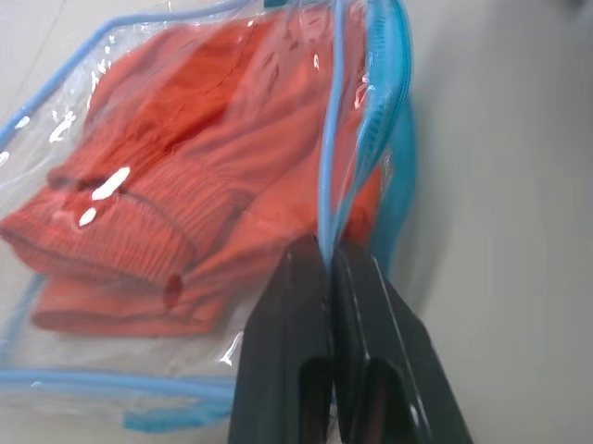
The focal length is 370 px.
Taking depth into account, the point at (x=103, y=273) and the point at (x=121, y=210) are 24 millimetres apart.
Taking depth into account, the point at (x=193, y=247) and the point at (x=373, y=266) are 72 millimetres apart.
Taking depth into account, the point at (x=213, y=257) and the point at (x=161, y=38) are 135 millimetres apart.
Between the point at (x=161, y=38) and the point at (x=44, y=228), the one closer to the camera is the point at (x=44, y=228).
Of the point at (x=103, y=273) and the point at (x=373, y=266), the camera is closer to the point at (x=373, y=266).
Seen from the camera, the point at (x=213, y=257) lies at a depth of 124 millimetres.
